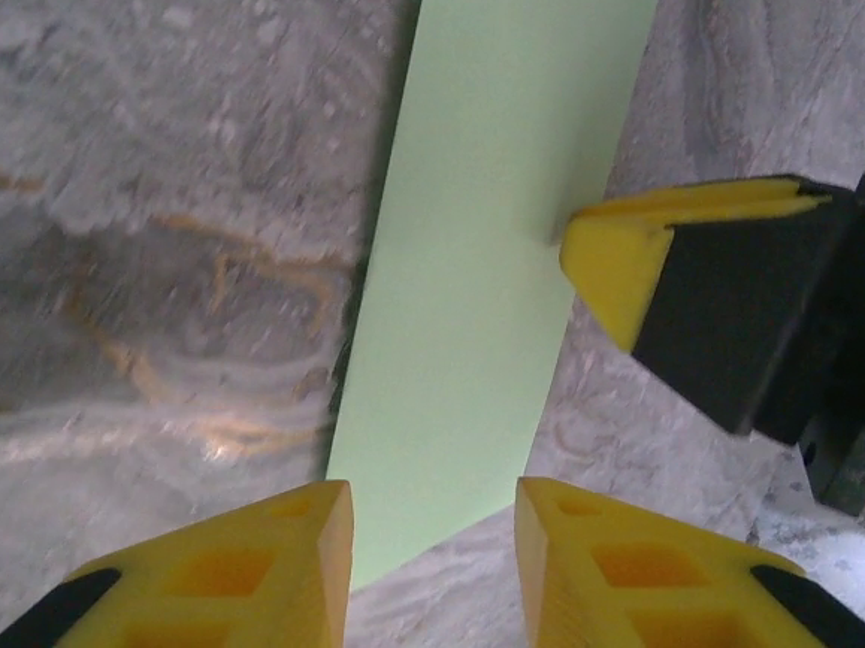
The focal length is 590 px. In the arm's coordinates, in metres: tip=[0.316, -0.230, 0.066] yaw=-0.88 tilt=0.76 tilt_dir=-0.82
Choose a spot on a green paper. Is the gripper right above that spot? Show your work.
Green paper: at (537, 17)
Going straight down, the gripper lands at: (271, 386)
Gap right in the picture ≈ 0.080 m
Gap up in the picture ≈ 0.074 m
Picture right, in the arm's axes = (cos(yaw), sin(yaw)) = (cos(-0.88), sin(-0.88)) = (0.637, -0.771)
Picture up, in the arm's axes = (-sin(yaw), cos(yaw)) = (0.771, 0.637)
Move = gap right · picture right + gap up · picture up = 0.080 · (0.637, -0.771) + 0.074 · (0.771, 0.637) = (0.108, -0.015) m
Target = tip + move = (0.316, -0.230) + (0.108, -0.015) = (0.424, -0.245) m
Distance to move = √(0.108² + (-0.015)²) = 0.109 m
Lined up (within 0.02 m)? 0.109 ≥ 0.02, so no
